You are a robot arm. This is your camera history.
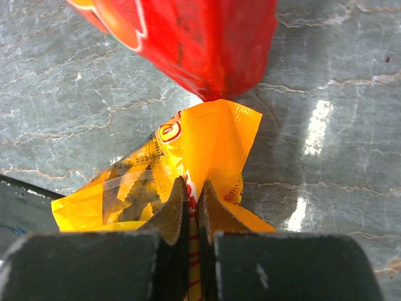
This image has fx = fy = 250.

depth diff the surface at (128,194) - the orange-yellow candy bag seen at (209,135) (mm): 33
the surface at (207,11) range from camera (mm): 66
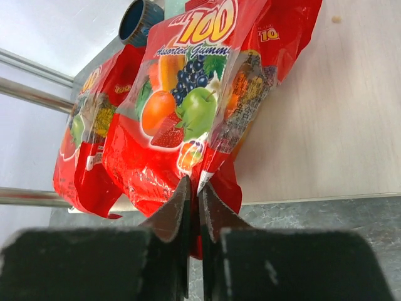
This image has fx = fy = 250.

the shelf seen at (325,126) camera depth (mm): 154
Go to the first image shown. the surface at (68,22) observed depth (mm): 205
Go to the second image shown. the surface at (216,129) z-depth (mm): 133
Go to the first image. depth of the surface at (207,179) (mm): 132
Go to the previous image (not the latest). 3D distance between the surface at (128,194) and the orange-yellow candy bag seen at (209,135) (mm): 72
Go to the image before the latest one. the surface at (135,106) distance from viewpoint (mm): 202
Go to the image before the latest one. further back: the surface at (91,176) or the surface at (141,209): surface at (91,176)
